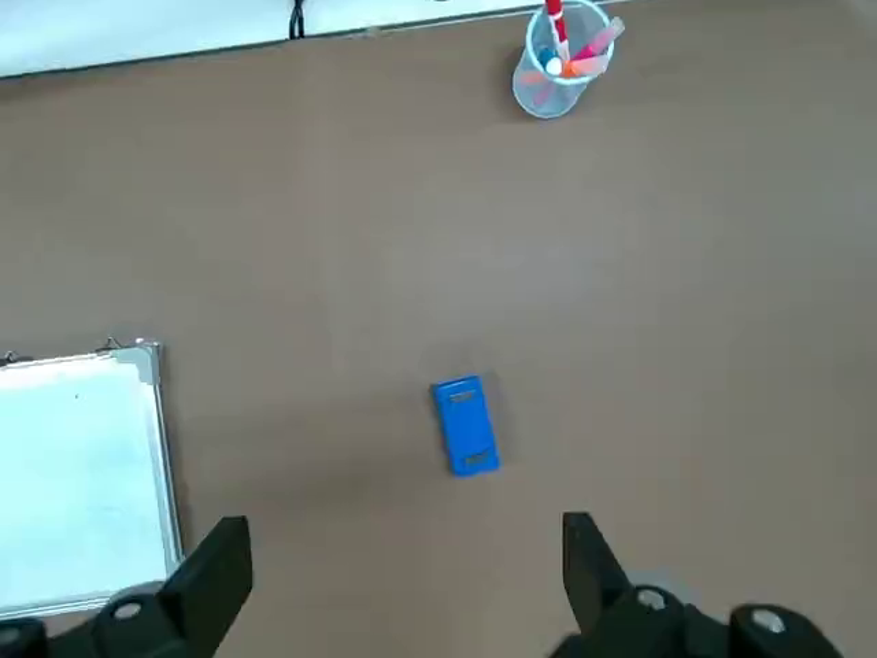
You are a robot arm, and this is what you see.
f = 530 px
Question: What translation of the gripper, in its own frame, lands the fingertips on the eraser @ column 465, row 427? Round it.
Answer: 3 centimeters right, then 10 centimeters down, then 43 centimeters forward

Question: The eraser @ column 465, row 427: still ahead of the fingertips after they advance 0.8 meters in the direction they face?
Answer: No

